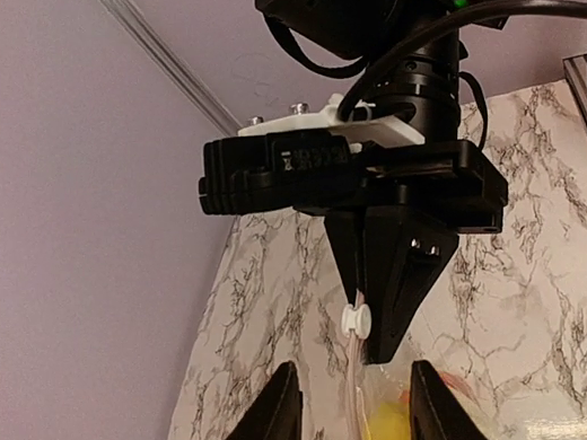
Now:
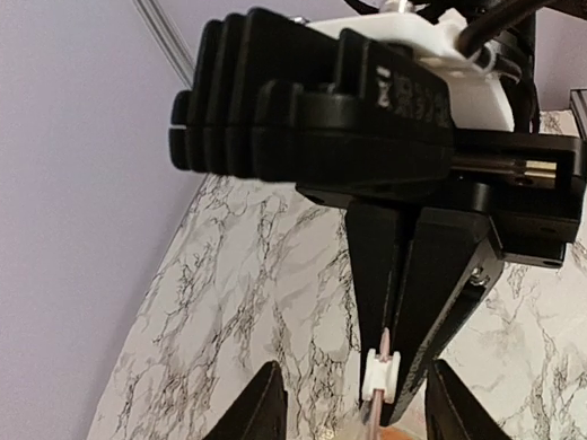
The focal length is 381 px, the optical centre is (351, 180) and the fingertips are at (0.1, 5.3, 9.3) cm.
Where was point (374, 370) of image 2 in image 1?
[348, 317]
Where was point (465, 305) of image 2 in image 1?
[426, 270]
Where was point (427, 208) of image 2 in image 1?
[369, 207]
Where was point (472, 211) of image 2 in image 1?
[397, 204]
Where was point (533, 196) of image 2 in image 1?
[453, 183]
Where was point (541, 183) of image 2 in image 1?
[447, 175]
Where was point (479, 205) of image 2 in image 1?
[402, 200]
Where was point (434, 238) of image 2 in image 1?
[376, 226]
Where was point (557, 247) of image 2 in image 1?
[489, 217]
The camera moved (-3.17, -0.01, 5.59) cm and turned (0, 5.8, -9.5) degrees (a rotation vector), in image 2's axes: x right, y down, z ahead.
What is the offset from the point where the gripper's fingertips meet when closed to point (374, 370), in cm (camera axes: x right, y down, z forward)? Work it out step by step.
Same point in image 1: (348, 317)
Lens distortion: noticeable, but triangulation still works here
With the camera's turn undone = (348, 317) rotated by (0, -5.8, 9.5) degrees = (287, 313)
Disparity in x = 287 - 374 = -87 px
Pixels from centre = 287 - 351 = -64 px
Depth = (focal length * move right - pixels from centre * move ahead) / disparity = (381 * (-3.17) - (-64) * 5.59) / (-87) = (-1207.77 - (-357.76)) / (-87) = -850.01 / (-87) = 9.8 cm
Right of the camera: about 0.7 cm
Down from the camera: about 5.4 cm
From the fingertips = (right, down, depth) - fingertips = (0.7, 5.4, 9.8) - (0.1, 5.3, 9.3) = (0.6, 0.1, 0.5) cm
Would the fingertips close on that exact spot? yes
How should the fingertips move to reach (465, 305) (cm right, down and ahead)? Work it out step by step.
Same point in image 1: (426, 270)
Lens distortion: noticeable, but triangulation still works here
With the camera's turn undone = (426, 270) rotated by (0, -5.8, 9.5) degrees = (371, 277)
Disparity in x = 371 - 465 = -94 px
Pixels from centre = 371 - 351 = 20 px
Depth = (focal length * move right - pixels from centre * move ahead) / disparity = (381 * (-3.17) - 20 * 5.59) / (-94) = (-1207.77 - 111.8) / (-94) = -1319.57 / (-94) = 14.0 cm
Right of the camera: about 4.5 cm
Down from the camera: about 4.9 cm
From the fingertips = (right, down, depth) - fingertips = (4.5, 4.9, 14.0) - (0.1, 5.3, 9.3) = (4.4, -0.4, 4.7) cm
Would the fingertips close on that exact spot? no
